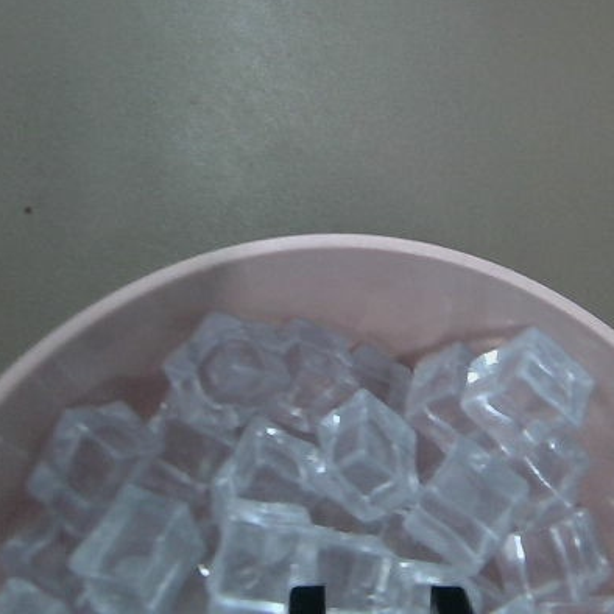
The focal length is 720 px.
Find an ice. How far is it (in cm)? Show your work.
Location: (368, 443)
Endpoints: (334, 411), (405, 504)
Span in the image = sqrt((405 - 334)**2 + (504 - 411)**2) = 117 px
True span ~ 2.9 cm
Distance = focal length * true span / span in the image = 720 * 2.9 / 117 = 17.8 cm
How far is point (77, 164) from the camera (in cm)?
26.8
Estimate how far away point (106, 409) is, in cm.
17.7
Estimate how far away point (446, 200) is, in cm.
28.8
